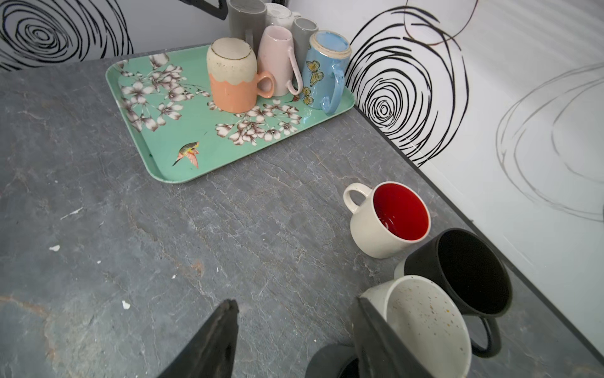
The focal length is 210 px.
Q1. If you slide a card upward over the picture from the bottom, which of the handle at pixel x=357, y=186 or the white mug at pixel x=416, y=307 disappears sooner?
A1. the white mug

Q2. Scanning the photo bottom row first and moving up, which gets encountered later, the blue mug at pixel x=328, y=55 or the white mug at pixel x=416, y=307?
A2. the blue mug

Q3. Suppose the picture is rotated 270 degrees counterclockwise. Is the white mug at pixel x=416, y=307 then in the top or bottom half?
A3. bottom

